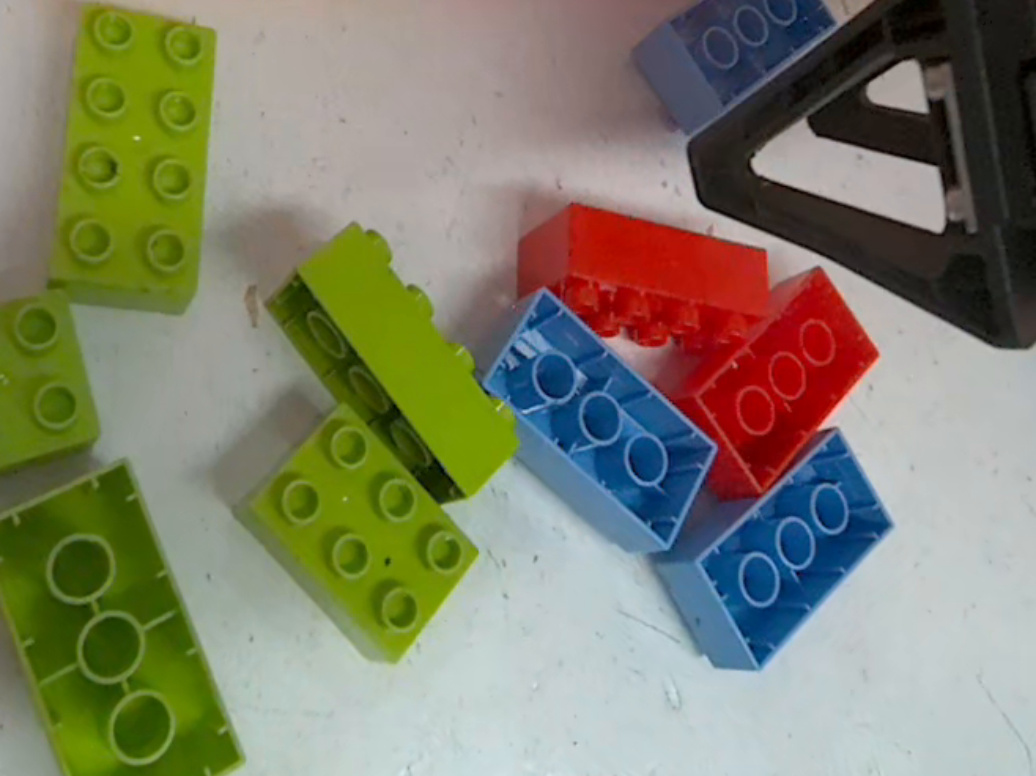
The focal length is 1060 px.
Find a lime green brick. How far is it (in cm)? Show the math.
Pixel: (125, 257)
Opposite edges: (120, 305), (154, 16)
Apparent span = √((154 - 120)² + (305 - 16)²) = 291 px
Physical span ≈ 6.6 cm
Depth = focal length × physical span / apparent span = 1060 × 6.6 / 291 = 24.0 cm
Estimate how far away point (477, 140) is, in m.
0.307
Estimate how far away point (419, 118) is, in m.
0.300
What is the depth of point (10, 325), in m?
0.222
